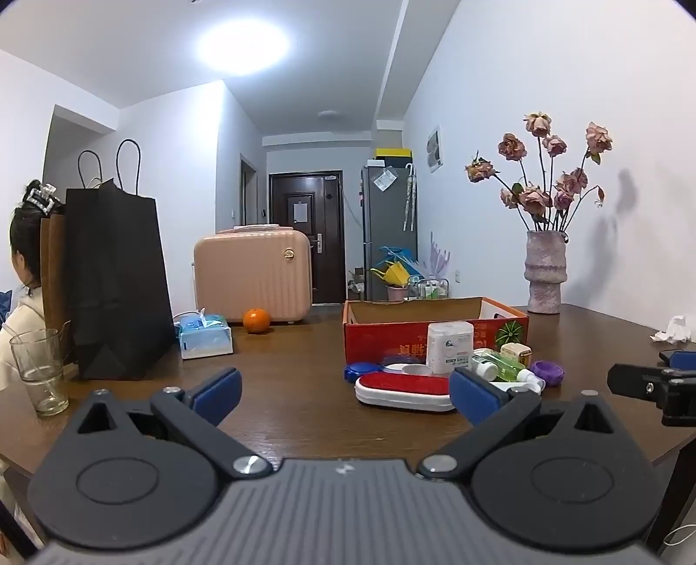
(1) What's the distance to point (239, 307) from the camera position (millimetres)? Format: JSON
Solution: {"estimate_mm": 782}
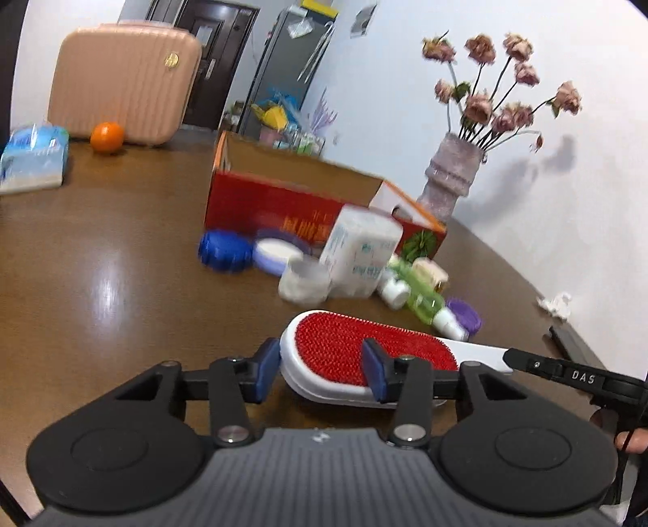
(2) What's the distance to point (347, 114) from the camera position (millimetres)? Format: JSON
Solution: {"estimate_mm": 1841}
